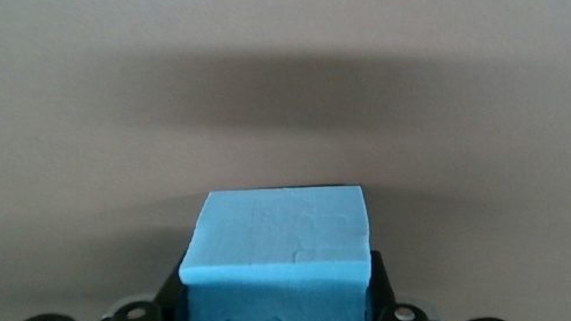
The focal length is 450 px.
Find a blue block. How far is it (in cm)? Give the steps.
Position in the image: (275, 270)
Edge pixels: (182, 280), (368, 280)
Apparent size = 368 - 182 = 186 px
True size ≈ 5.5 cm
Depth = focal length × true size / apparent size = 450 × 5.5 / 186 = 13.3 cm
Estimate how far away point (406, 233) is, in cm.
17.7
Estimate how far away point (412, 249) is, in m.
0.179
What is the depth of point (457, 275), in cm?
18.4
